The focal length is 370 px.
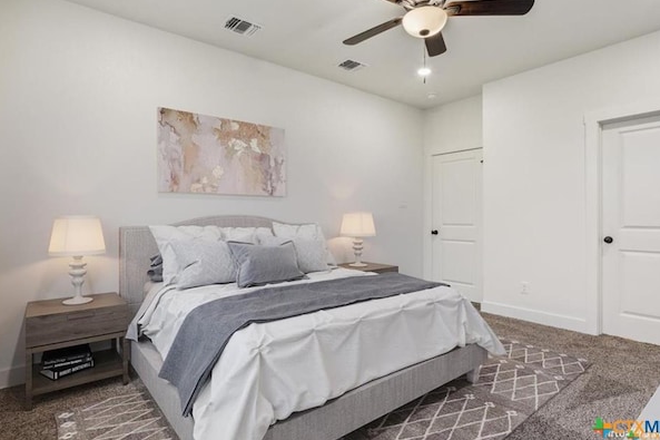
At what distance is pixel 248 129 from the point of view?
147 inches

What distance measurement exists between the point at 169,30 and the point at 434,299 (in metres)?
3.15

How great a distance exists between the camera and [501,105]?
4.33 meters

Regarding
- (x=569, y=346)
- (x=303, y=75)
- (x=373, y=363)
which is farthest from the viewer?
(x=303, y=75)

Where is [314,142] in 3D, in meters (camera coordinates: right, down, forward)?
(-0.18, -0.91, 4.30)

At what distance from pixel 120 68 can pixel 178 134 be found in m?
0.66

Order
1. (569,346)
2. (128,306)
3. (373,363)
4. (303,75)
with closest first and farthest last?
(373,363), (128,306), (569,346), (303,75)

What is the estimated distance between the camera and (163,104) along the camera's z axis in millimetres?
3242

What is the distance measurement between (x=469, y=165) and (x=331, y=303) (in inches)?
149

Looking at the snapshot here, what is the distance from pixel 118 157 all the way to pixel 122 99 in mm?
483

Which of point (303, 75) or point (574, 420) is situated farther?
point (303, 75)

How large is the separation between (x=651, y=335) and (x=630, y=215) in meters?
1.12

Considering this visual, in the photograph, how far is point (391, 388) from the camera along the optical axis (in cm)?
201

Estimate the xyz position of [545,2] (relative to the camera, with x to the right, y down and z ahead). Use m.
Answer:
(1.65, -1.66, 2.76)

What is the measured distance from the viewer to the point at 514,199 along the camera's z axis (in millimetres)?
4227

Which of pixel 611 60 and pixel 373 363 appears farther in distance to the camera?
pixel 611 60

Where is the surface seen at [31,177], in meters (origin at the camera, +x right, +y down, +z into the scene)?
(-2.15, -0.31, 2.68)

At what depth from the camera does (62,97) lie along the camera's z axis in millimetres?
2803

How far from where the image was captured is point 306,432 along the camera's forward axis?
1.68 meters

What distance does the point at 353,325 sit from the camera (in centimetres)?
191

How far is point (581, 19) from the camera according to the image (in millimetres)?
2995

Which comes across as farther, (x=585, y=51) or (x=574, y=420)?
(x=585, y=51)

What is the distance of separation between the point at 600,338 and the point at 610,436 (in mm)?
1924
